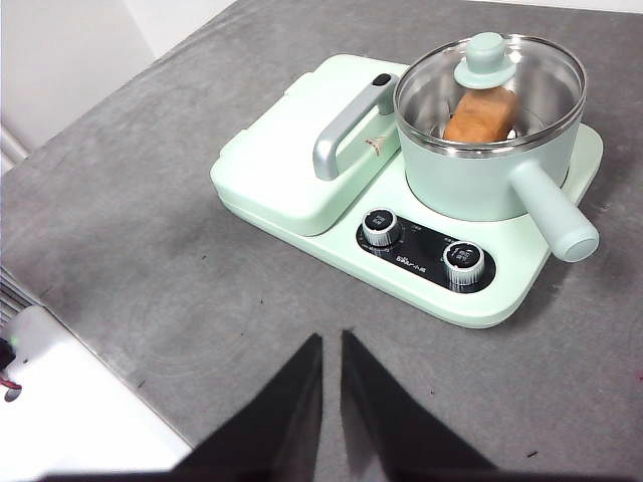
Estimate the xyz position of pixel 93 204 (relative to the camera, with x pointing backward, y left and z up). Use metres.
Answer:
(-0.663, 0.343, 0.051)

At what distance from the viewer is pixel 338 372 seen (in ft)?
1.364

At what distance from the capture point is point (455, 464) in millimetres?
66

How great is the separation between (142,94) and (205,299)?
1.682 feet

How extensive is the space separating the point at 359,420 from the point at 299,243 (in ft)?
1.259

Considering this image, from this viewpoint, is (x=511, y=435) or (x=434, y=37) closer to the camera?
(x=511, y=435)

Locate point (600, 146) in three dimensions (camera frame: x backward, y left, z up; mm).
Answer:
(-441, -262, 91)

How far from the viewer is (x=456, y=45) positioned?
0.417m

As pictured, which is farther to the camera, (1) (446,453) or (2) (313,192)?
(2) (313,192)

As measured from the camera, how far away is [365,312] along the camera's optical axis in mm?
448

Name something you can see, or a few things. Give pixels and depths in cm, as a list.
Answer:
- steamer [490, 150]: 35.0 cm
- orange-brown potato [480, 116]: 38.3 cm

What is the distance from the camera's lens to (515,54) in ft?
1.341

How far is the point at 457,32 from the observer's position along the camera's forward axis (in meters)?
0.721

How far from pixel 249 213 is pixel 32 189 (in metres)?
0.453

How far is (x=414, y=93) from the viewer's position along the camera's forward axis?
42.4cm

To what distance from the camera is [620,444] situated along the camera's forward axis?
331 millimetres

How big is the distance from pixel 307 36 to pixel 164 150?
34.0 centimetres

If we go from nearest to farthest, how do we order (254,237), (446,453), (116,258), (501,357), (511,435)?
(446,453) < (511,435) < (501,357) < (254,237) < (116,258)
